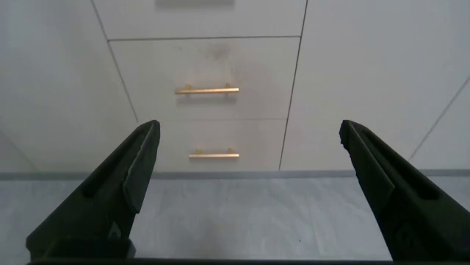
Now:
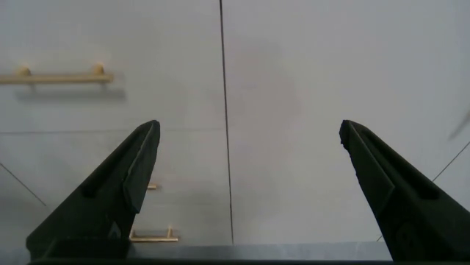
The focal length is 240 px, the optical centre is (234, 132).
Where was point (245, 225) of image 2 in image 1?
[295, 144]
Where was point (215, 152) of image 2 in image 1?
[295, 55]
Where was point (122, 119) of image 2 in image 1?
[239, 18]
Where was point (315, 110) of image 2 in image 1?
[375, 13]
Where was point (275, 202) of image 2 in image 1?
[325, 114]
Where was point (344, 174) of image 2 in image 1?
[385, 82]
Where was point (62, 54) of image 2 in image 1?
out of view
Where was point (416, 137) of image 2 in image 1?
[442, 42]
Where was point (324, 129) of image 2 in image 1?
[377, 33]
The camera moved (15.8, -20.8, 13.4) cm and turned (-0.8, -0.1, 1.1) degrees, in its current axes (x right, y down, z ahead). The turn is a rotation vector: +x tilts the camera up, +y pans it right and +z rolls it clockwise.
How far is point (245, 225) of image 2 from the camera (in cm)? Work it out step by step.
Match in image 1: (295, 144)
Lens distortion: small
With the camera's turn undone = (295, 144) rotated by (0.8, 0.1, -1.1) degrees = (296, 139)
Disparity in y = 139 - 225 = -86 px
Pixels from centre = 139 - 132 = 7 px
Depth = (focal length * move down - pixels from centre * move ahead) / disparity = (240 * (-20.8) - 7 * 13.4) / (-86) = (-4992 - 93.8) / (-86) = -5085.8 / (-86) = 59.1 cm
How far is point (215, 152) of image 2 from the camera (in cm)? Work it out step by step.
Match in image 1: (295, 55)
Lens distortion: small
With the camera's turn undone = (295, 55) rotated by (0.8, 0.1, -1.1) degrees = (294, 50)
Disparity in y = 50 - 152 = -102 px
Pixels from centre = 50 - 132 = -82 px
Depth = (focal length * move down - pixels from centre * move ahead) / disparity = (240 * (-20.8) - (-82) * 13.4) / (-102) = (-4992 - (-1098.8)) / (-102) = -3893.2 / (-102) = 38.2 cm
